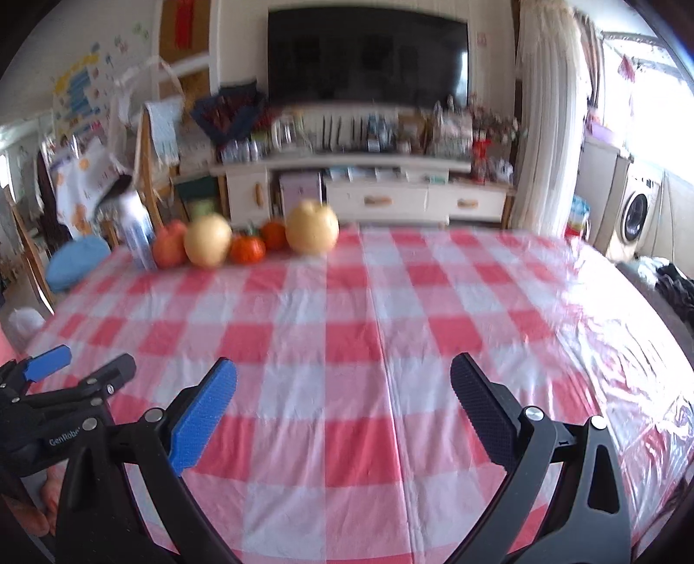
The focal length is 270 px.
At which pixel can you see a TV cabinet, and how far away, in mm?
[368, 191], 1342 mm

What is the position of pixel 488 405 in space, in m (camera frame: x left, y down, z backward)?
(-0.049, 0.041, -0.073)

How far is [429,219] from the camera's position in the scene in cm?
143.7

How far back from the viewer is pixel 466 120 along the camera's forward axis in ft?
3.81

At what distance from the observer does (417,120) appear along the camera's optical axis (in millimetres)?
1316

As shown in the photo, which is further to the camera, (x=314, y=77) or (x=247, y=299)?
(x=314, y=77)

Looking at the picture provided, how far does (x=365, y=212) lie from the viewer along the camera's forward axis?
1404 mm

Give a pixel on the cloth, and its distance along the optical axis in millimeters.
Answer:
(368, 304), 305 millimeters

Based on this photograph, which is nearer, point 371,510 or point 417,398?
point 371,510

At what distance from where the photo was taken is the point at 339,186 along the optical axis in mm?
1322

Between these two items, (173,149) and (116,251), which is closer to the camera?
(116,251)

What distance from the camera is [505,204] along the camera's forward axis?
4.558ft

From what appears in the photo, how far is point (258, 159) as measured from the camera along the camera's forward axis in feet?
4.08

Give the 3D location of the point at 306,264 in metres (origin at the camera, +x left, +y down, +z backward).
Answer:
(0.052, -0.026, -0.378)

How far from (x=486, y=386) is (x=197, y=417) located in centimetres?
10.0

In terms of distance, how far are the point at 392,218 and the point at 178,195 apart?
1.32 meters

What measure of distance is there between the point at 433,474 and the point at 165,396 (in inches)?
9.34

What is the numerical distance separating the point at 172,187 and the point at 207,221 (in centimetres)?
140.9

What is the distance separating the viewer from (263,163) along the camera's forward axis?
124.0 cm

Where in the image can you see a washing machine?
(637,213)
